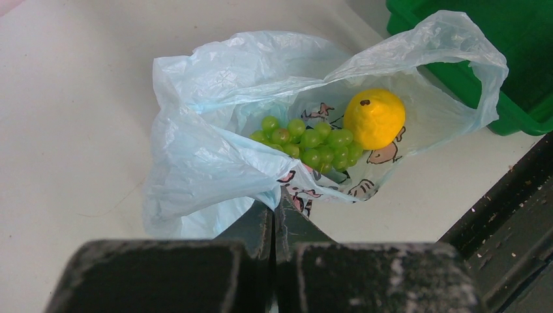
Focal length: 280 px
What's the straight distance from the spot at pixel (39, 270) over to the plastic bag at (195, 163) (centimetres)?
~36.9 cm
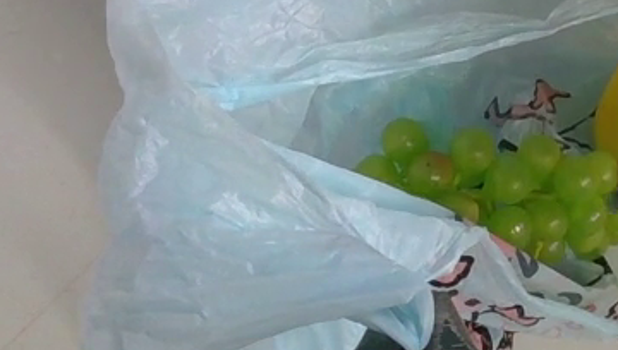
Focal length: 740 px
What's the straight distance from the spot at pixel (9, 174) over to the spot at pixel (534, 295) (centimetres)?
~30.2 cm
